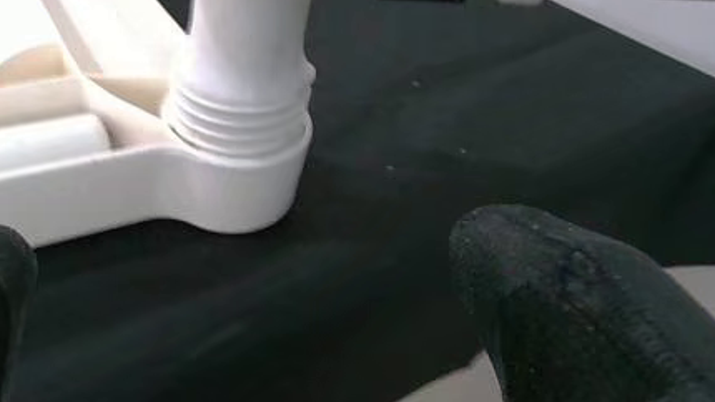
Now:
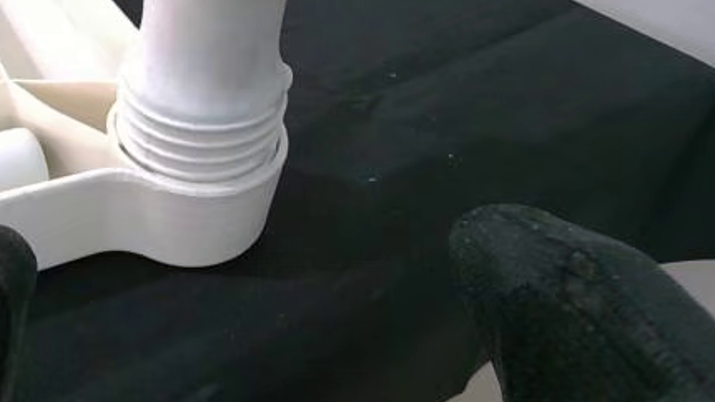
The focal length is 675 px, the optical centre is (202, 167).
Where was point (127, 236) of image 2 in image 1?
[173, 204]
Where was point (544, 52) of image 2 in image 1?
[562, 67]
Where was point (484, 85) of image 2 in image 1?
[501, 95]
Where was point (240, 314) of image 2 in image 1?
[267, 273]
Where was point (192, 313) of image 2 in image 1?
[226, 270]
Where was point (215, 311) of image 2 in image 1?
[246, 269]
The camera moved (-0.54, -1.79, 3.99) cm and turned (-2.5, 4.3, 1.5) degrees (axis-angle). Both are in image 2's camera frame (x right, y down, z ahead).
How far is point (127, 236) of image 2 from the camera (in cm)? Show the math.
In image 1: (173, 204)
Lens distortion: small
Without the rotation = (173, 204) rotated by (2.5, -4.3, -1.5) degrees = (123, 176)
Shift in y = 176 − 236 = -60 px
Pixels from centre = 176 − 167 = 9 px
Depth = (focal length × move down − pixels from centre × move ahead) / shift = (675 × (-1.79) − 9 × 3.99) / (-60) = (-1208.25 − 35.91) / (-60) = -1244.16 / (-60) = 20.7 cm
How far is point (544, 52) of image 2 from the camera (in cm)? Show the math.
In image 1: (562, 67)
Lens distortion: small
Without the rotation = (562, 67) rotated by (2.5, -4.3, -1.5) degrees = (499, 32)
Shift in x = 499 − 544 = -45 px
Pixels from centre = 499 − 202 = 297 px
Depth = (focal length × move right − pixels from centre × move ahead) / shift = (675 × (-0.54) − 297 × 3.99) / (-45) = (-364.5 − 1185.03) / (-45) = -1549.53 / (-45) = 34.4 cm
